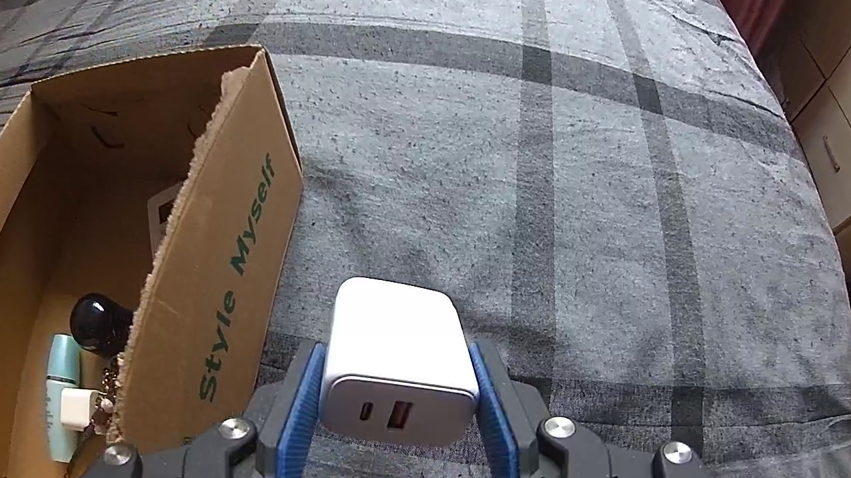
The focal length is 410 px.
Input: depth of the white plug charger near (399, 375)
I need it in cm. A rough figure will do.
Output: Somewhere near 10 centimeters.
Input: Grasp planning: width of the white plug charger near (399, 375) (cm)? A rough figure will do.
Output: About 4 centimeters.
